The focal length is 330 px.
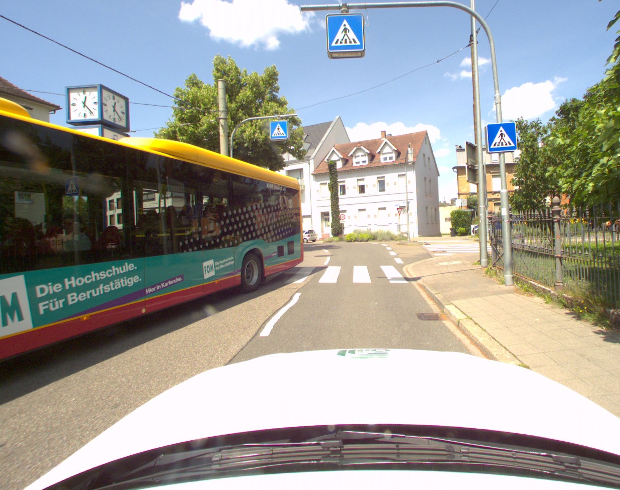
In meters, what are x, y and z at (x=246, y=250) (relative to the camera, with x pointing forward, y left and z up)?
(7.95, 1.40, -0.11)

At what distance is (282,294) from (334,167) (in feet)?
94.4

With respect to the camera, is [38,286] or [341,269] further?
[341,269]

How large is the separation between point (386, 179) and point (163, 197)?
1254 inches

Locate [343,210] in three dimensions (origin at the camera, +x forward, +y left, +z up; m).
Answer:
(40.02, -4.42, 4.22)

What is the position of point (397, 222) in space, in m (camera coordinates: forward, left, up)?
(36.24, -10.24, 2.56)

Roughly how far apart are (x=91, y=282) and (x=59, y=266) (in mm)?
433

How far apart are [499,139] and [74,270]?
7248 mm

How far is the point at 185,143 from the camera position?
249 inches

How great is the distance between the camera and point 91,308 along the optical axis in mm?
4685

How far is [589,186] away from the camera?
145 inches

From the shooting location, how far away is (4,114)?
3.90m

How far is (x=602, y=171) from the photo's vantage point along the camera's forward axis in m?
3.43

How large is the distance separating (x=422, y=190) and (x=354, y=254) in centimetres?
2433

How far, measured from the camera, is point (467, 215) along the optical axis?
106 ft

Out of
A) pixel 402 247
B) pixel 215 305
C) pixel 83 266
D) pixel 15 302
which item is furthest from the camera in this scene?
pixel 402 247

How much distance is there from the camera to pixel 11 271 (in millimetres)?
3938

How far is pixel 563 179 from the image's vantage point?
5.74 m

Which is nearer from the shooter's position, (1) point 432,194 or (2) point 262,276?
(2) point 262,276

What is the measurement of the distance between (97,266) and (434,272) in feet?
27.3

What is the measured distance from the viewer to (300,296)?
24.2 feet

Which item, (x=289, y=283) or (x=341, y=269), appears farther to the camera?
(x=341, y=269)

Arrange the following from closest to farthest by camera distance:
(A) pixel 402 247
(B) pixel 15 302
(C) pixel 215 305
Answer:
(B) pixel 15 302
(C) pixel 215 305
(A) pixel 402 247
